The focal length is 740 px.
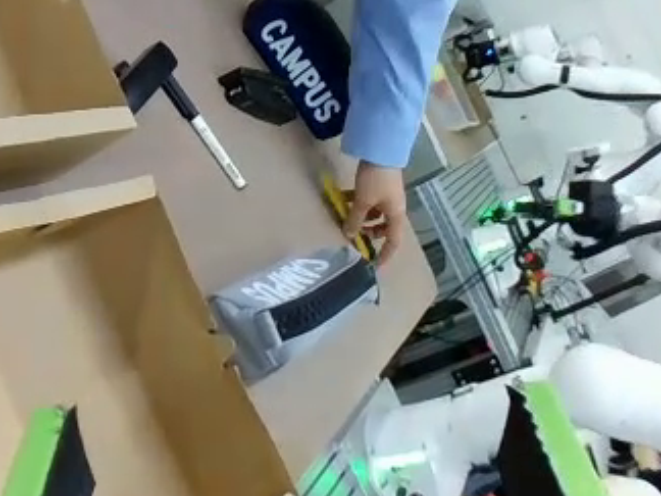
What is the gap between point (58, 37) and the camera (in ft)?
1.598

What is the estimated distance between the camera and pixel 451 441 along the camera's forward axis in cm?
105.3

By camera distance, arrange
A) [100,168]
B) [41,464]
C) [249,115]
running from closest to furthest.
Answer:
[41,464]
[100,168]
[249,115]

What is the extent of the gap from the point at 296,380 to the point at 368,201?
0.936 feet

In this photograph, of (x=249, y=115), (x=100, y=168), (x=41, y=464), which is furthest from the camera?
(x=249, y=115)

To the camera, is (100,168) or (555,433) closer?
(555,433)

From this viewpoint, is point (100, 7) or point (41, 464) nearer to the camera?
point (41, 464)

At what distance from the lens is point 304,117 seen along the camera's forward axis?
96.2cm

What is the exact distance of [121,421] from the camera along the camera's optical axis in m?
0.479

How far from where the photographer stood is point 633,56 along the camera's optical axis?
3.241m

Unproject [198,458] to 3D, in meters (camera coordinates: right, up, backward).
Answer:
(-0.092, -0.151, -0.509)

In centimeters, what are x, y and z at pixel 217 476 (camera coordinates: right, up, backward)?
(-7.8, -16.3, -50.5)

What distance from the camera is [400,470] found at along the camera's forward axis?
1.033m

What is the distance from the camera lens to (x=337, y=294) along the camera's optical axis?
2.185 ft

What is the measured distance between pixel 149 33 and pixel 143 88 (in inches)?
5.64

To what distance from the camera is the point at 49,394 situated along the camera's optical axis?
0.433 meters

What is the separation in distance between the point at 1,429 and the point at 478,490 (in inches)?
38.34

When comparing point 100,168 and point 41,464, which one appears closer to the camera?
point 41,464

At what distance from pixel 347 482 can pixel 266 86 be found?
0.537m

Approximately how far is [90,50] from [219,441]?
0.286 meters

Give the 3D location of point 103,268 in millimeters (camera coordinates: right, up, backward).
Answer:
(-159, -15, -503)

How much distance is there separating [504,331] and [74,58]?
1.915 m

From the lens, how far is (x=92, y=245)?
1.646ft
